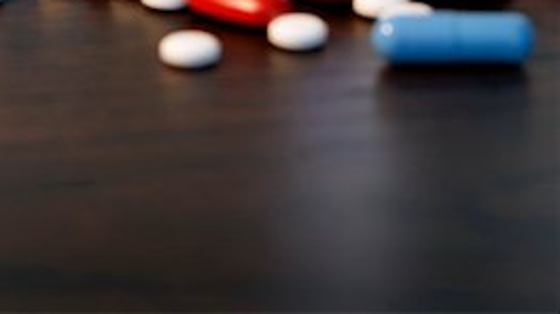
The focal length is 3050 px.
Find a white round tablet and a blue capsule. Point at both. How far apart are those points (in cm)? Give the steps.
White round tablet: pixel (189, 49), depth ≈ 40.7 cm
Blue capsule: pixel (455, 39), depth ≈ 40.6 cm
Offset in the image plane ≈ 3.5 cm
Depth offset = 40.7 - 40.6 = 0.1 cm
Distance = sqrt(offset in the image plane^2 + depth offset^2) = sqrt(3.5^2 + 0.1^2) = 3.5 cm
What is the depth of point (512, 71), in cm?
40.8
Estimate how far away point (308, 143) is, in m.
0.388
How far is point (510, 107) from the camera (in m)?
0.398
